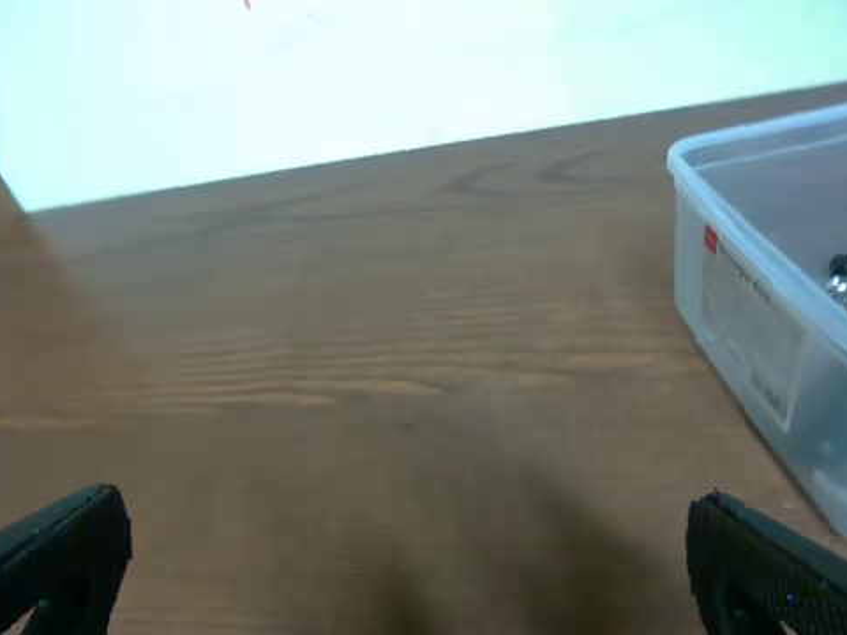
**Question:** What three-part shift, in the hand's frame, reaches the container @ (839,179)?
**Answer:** right: 22.9 cm, up: 0.6 cm and forward: 23.3 cm

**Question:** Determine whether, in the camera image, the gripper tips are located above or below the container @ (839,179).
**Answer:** below

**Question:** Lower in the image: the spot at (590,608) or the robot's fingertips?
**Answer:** the spot at (590,608)

